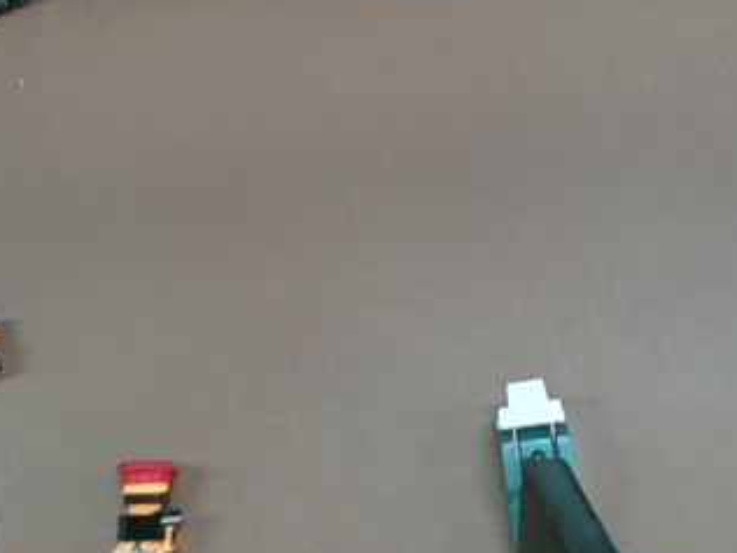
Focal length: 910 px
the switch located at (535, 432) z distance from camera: 558 mm
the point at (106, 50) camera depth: 732 mm
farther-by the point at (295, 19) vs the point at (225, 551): 105 mm
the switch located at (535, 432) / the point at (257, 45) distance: 369 mm
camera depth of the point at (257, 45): 711 mm
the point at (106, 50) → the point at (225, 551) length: 408 mm
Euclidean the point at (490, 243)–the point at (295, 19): 245 mm
